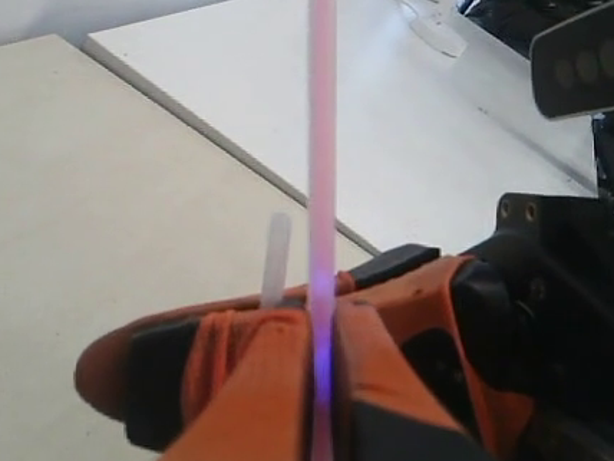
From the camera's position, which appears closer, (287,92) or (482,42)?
(287,92)

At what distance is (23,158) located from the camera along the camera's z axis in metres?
0.553

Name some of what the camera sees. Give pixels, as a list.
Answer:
- stick (322, 152)

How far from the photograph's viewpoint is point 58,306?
0.474 meters

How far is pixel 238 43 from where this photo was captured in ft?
2.809

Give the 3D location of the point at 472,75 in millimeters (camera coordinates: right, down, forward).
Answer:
(316, -295, 1326)

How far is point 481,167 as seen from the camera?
3.305 feet

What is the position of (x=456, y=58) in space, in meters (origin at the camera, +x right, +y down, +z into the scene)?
(0.292, -0.334, 1.349)

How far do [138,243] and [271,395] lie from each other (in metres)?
0.481

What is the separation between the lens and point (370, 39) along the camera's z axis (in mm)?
1168

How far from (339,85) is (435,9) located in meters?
0.662

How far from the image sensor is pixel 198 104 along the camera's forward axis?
2.317 feet

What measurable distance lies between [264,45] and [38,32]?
11.93 inches

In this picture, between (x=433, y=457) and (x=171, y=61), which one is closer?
(x=433, y=457)

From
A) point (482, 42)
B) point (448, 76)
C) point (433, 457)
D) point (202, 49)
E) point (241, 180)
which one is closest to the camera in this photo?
point (433, 457)

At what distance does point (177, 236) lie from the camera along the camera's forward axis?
578 mm

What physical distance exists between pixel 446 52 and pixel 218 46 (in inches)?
25.01

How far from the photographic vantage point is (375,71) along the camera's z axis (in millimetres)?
1063
